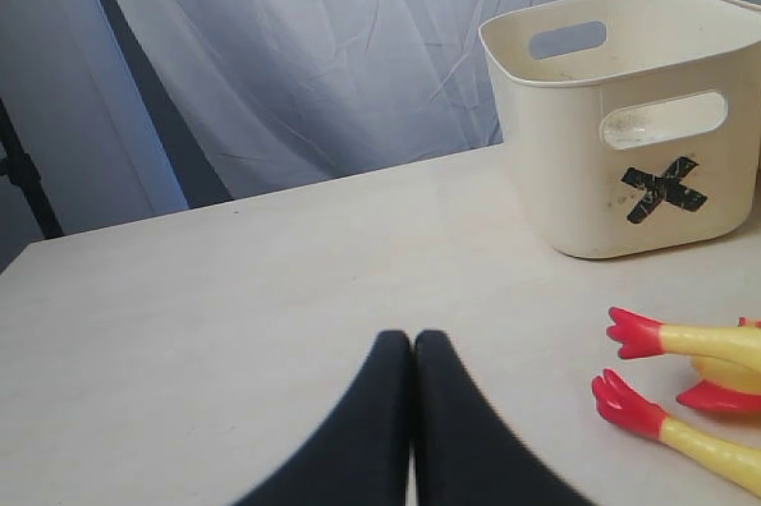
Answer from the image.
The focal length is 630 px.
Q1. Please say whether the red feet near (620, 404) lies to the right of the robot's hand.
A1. yes

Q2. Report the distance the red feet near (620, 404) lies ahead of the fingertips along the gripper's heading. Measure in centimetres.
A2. 16.6 centimetres

